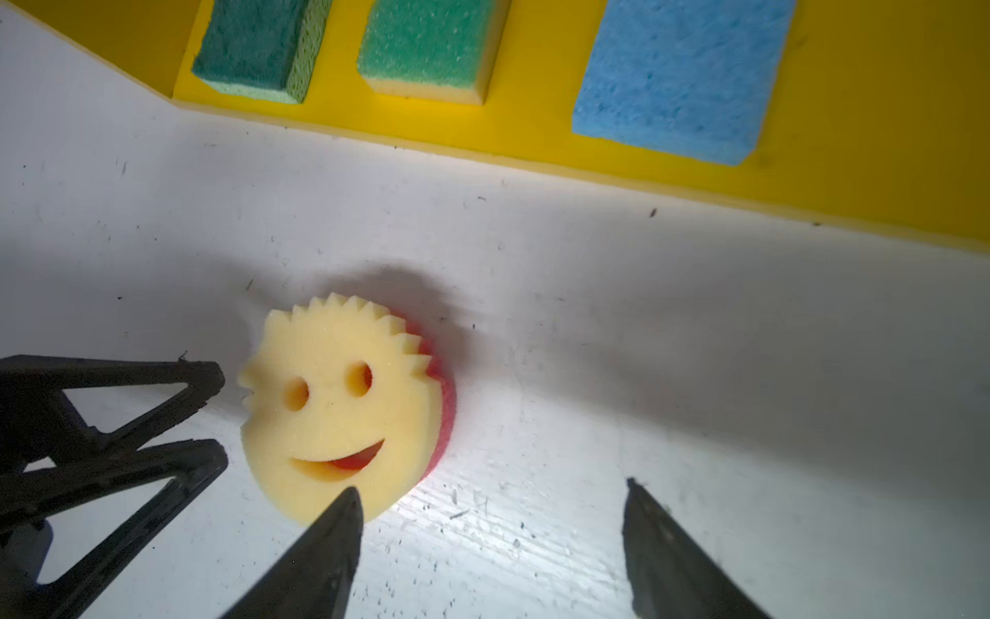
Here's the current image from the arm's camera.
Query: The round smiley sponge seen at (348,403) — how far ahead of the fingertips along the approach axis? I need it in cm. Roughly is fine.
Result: 6
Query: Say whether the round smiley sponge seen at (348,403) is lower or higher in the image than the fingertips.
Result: higher
